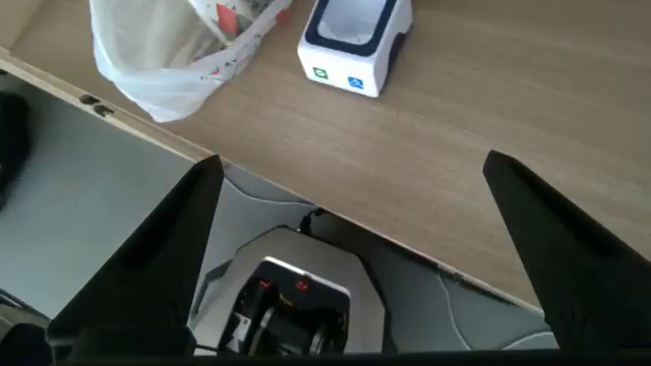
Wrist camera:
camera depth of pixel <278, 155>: 401mm
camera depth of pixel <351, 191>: 367mm
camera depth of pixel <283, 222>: 1140mm
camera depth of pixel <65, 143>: 1535mm
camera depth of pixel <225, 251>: 1171mm
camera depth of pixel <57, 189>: 1467mm
